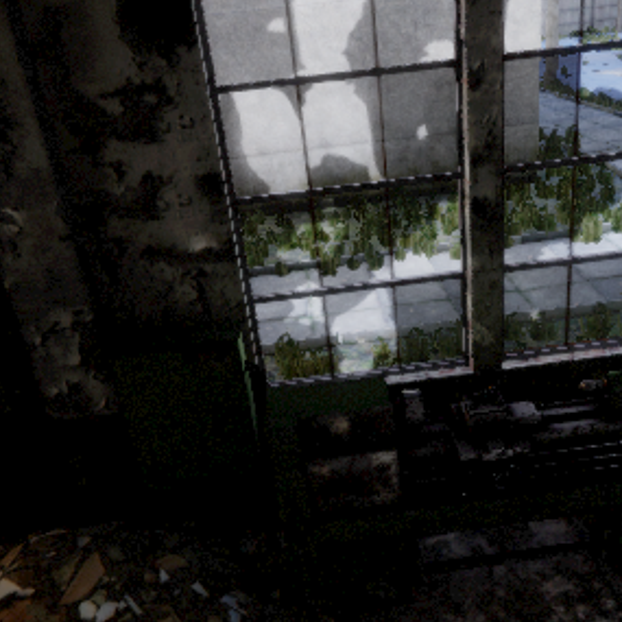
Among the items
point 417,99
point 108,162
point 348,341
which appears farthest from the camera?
point 417,99

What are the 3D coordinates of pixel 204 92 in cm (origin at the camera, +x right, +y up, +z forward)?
(-69, 142, 476)

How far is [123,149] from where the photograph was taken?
4885 millimetres

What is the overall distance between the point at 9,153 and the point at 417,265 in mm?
7544

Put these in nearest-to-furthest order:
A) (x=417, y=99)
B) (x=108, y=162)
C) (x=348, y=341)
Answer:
(x=108, y=162), (x=348, y=341), (x=417, y=99)

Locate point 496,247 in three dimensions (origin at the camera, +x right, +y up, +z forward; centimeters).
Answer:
(141, 47, 524)

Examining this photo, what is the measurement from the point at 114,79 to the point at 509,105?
457 inches

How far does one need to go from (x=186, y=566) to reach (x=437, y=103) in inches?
470

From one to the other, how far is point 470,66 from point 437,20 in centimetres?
1016

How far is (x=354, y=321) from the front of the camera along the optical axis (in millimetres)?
9608

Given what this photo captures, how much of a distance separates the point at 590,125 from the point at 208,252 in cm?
1856

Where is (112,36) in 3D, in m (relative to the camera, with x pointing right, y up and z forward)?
(-1.23, 1.72, 4.62)

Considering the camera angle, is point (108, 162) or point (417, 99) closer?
point (108, 162)

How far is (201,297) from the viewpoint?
17.4ft

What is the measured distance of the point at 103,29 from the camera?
461 centimetres

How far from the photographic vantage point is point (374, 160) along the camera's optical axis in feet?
49.1

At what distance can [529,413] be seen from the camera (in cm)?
437

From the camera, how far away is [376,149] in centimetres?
1487

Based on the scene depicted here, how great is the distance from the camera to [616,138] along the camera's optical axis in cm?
1853

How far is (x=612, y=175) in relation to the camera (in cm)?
1512

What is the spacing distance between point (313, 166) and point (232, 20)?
3.14 m
